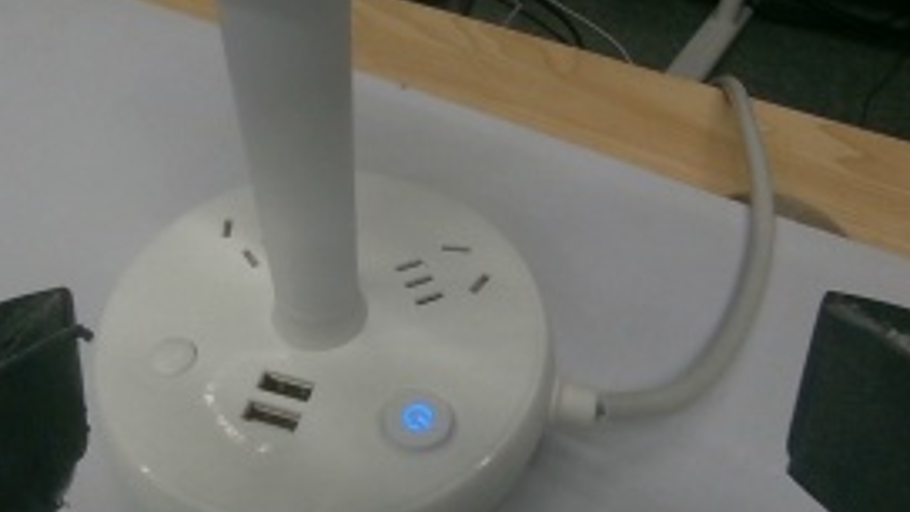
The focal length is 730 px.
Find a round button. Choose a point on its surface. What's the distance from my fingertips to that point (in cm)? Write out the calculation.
Where the fingertips would meet: at (417, 319), depth ≈ 11.2 cm
Round button: at (416, 416), depth ≈ 16.4 cm
Ahead = object depth − fingertip depth = 16.4 − 11.2 = 5.2 cm
Right of the fingertips ≈ 0.4 cm
Down from the fingertips ≈ 2.5 cm
Distance = √(ahead² + right² + down²) = √(5.2² + 0.4² + 2.5²) = 5.8 cm
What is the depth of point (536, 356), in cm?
17.6
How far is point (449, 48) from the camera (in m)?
0.364
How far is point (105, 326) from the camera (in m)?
0.187
